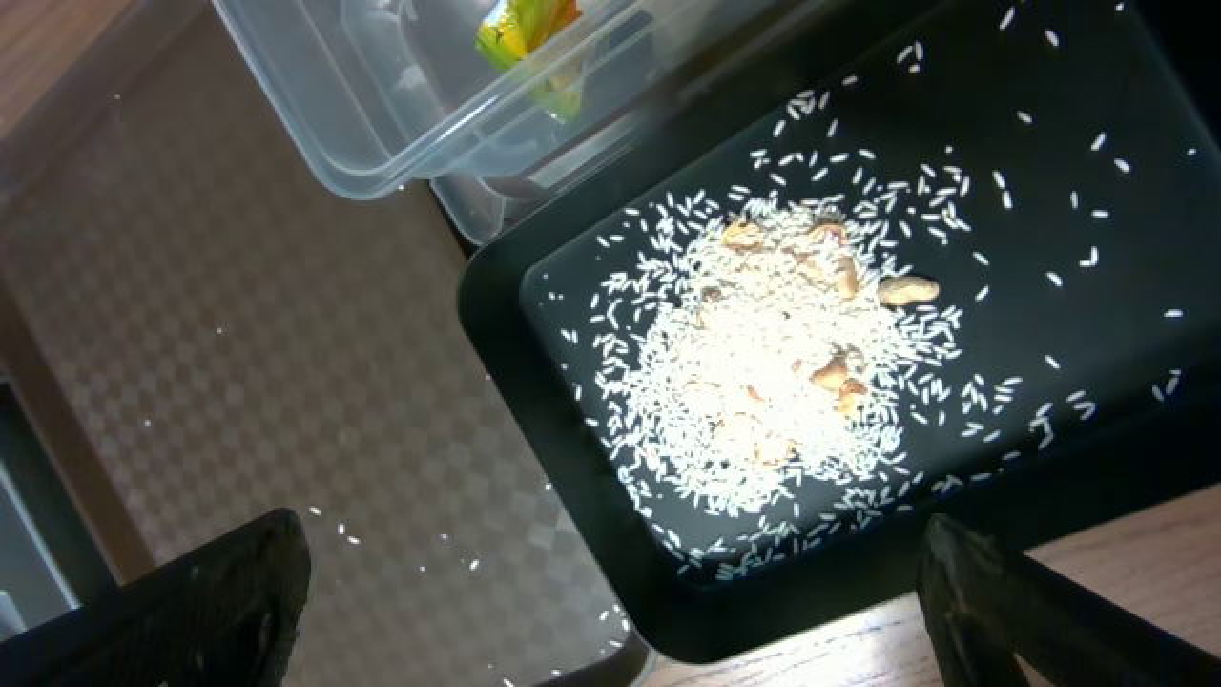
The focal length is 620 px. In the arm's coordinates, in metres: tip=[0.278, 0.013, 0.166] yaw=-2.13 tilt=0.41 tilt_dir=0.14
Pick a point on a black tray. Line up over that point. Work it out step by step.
Black tray: at (1096, 84)
Going straight down, the gripper lands at: (717, 377)
Offset right in the picture ≈ 0.127 m
Offset up in the picture ≈ 0.109 m
Picture right, in the arm's axes = (cos(yaw), sin(yaw)) = (cos(-2.13), sin(-2.13)) = (-0.531, -0.848)
Picture up, in the arm's axes = (-sin(yaw), cos(yaw)) = (0.848, -0.531)
Move = offset right × picture right + offset up × picture up = 0.127 × (-0.531, -0.848) + 0.109 × (0.848, -0.531) = (0.025, -0.166) m
Goal = tip + move = (0.278, 0.013) + (0.025, -0.166) = (0.303, -0.153) m
Distance to move = √(0.025² + (-0.166)²) = 0.168 m
Already lined up (within 0.02 m)? 0.168 ≥ 0.02, so no
